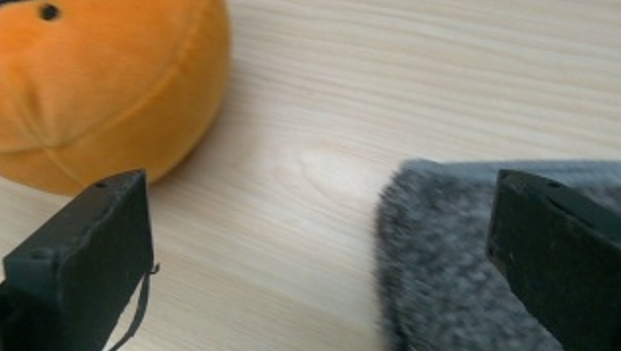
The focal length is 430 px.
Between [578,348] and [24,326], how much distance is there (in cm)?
8.7

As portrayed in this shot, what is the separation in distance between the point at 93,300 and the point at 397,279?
121mm

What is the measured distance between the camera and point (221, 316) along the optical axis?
18.3 cm

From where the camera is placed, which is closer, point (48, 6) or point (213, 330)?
point (48, 6)

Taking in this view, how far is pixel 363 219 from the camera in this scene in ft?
0.663

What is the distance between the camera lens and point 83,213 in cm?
7.4

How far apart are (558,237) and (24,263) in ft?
0.283

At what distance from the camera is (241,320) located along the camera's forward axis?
0.182 m

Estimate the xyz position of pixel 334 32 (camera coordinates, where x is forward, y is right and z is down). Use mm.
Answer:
(264, 14, -89)

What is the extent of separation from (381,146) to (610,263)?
0.156 meters

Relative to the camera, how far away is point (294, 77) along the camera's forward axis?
24.8cm

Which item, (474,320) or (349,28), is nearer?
(474,320)

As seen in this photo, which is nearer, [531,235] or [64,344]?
[64,344]

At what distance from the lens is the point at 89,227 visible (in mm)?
69

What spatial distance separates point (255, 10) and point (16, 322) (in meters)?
0.256

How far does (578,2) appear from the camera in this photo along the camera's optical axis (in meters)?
0.264

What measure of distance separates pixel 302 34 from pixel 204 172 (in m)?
0.110

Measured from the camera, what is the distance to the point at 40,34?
13.8 cm

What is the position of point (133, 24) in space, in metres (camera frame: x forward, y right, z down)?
(0.151, -0.065, -0.055)

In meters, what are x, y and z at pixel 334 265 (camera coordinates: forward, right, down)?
(0.192, 0.010, 0.039)

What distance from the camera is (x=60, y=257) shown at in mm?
61

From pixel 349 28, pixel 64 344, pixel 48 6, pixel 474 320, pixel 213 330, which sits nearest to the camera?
pixel 64 344

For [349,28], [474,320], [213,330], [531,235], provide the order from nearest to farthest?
[531,235], [474,320], [213,330], [349,28]
